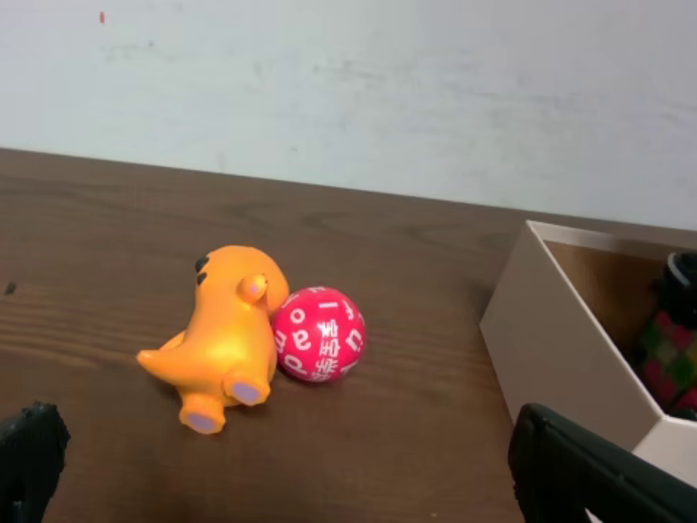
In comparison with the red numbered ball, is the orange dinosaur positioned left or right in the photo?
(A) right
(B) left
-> B
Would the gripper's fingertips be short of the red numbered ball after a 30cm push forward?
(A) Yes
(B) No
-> B
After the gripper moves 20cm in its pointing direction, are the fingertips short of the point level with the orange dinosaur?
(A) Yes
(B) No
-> B
